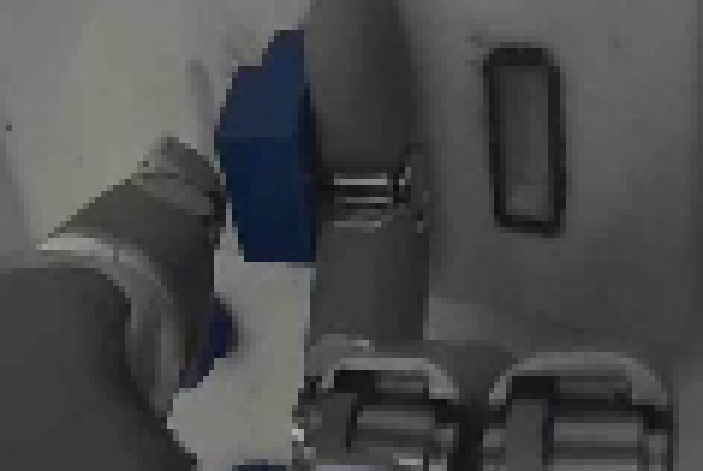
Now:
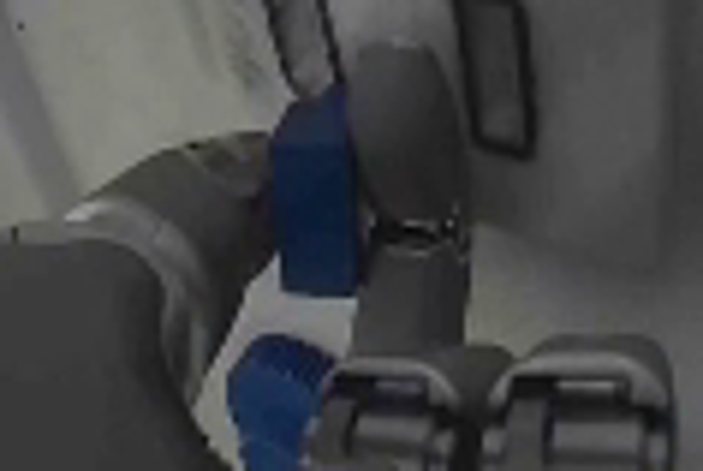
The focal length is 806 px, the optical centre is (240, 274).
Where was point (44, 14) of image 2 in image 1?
[34, 115]
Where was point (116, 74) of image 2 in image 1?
[106, 177]
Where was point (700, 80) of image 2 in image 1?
out of view
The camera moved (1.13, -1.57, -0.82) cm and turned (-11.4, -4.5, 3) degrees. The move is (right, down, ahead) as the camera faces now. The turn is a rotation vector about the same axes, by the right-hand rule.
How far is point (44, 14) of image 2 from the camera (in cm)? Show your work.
In image 1: (34, 115)
Lens distortion: too large to triangulate
Depth ~ 20.4 cm
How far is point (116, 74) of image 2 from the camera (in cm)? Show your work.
In image 1: (106, 177)
Lens distortion: too large to triangulate
Depth ~ 19.4 cm
